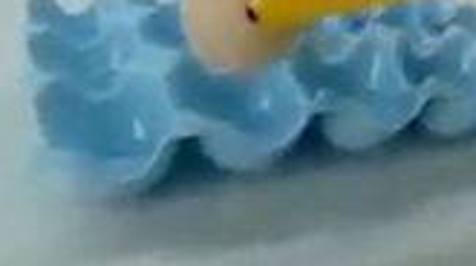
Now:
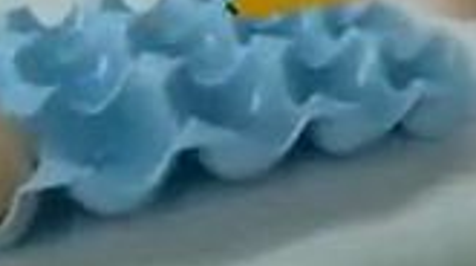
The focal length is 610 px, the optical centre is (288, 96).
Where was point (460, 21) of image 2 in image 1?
out of view
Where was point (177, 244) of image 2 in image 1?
[293, 207]
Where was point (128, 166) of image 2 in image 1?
[253, 130]
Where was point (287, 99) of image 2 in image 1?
[396, 83]
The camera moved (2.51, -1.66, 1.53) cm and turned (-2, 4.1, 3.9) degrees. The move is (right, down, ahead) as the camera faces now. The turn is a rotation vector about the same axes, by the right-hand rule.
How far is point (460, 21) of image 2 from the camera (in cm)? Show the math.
Same point in image 1: out of view, so can't triangulate
Depth by eye ≈ 29.8 cm
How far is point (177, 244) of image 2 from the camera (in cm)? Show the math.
Same point in image 1: (293, 207)
Lens distortion: small
Without the rotation = (293, 207) rotated by (2, -4.1, -3.9) degrees = (256, 186)
Parallax in x = 256 − 177 = 79 px
Pixels from centre = 256 − 288 = -32 px
Depth = (focal length × move right − pixels from centre × move ahead) ÷ parallax = (610 × 2.51 − (-32) × 1.53) ÷ 79 = (1531.1 − (-48.96)) ÷ 79 = 1580.06 ÷ 79 = 20.0 cm
